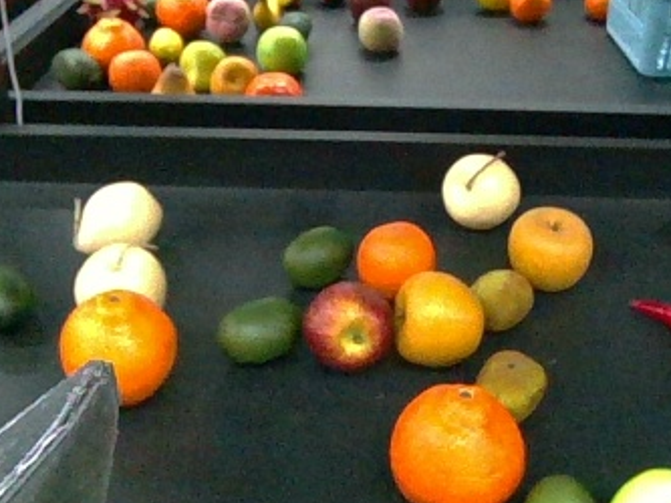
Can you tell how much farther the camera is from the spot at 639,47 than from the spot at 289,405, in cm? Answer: 63 centimetres.
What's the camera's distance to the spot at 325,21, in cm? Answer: 157 centimetres.
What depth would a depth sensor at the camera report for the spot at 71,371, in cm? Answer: 67 centimetres.
